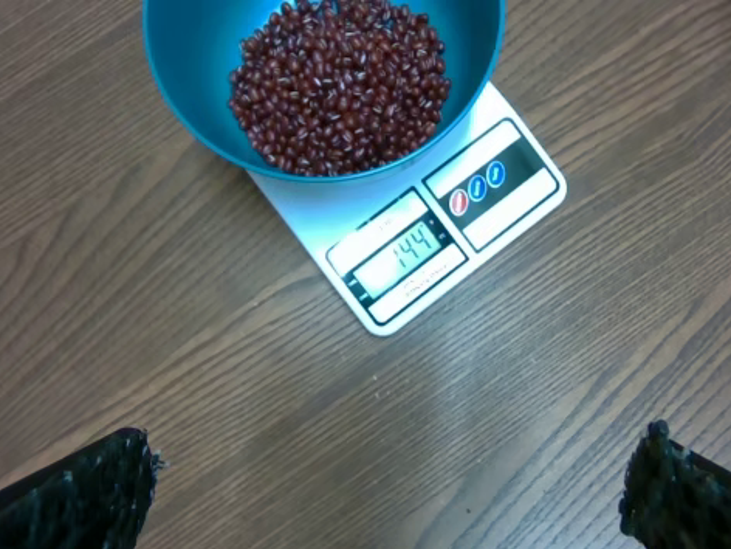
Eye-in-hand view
### How far ahead of your fingertips is the blue bowl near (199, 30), counting only the way the gripper faces, in m? Return JSON.
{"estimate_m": 0.224}

### Left or right: where is the blue bowl relative to the jaws? Return JSON.
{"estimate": "left"}

### aim check on the white scale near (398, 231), tolerance 0.02 meters
Return JSON.
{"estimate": false}

### With 0.5 meters more along my pointing direction, would I still be short of the white scale? Return JSON.
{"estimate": false}

